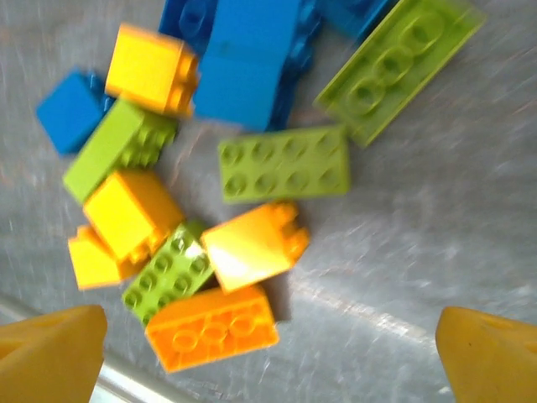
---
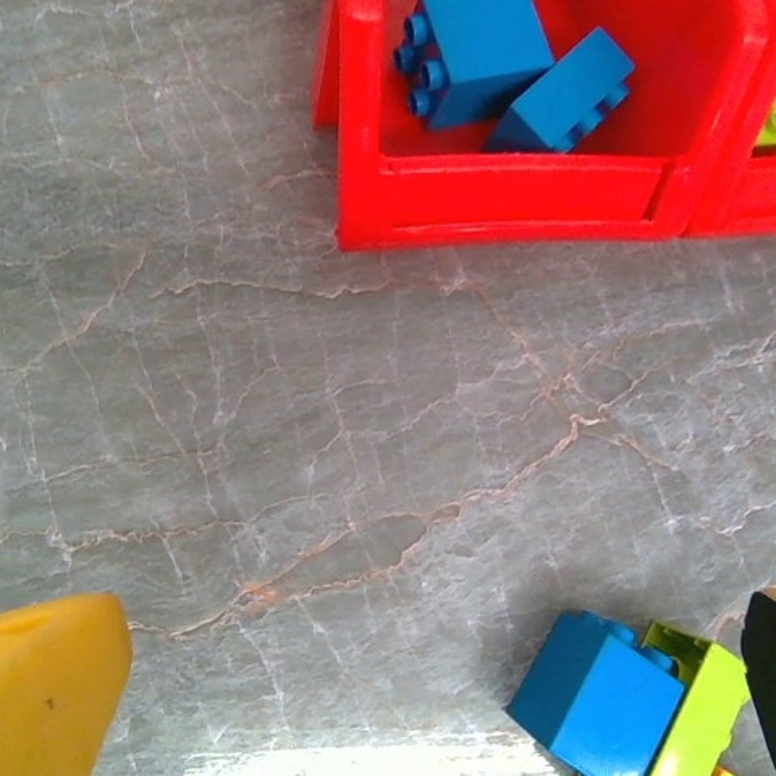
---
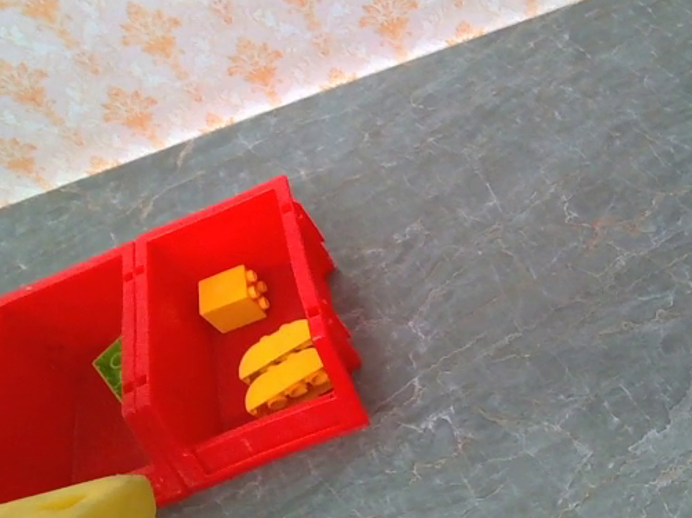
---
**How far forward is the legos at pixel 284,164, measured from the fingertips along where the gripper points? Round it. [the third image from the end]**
8 cm more.

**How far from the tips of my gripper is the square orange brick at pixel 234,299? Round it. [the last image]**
About 34 cm.

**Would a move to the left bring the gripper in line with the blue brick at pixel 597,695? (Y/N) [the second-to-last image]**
N

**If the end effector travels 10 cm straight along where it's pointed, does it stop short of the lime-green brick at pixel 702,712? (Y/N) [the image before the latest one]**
N

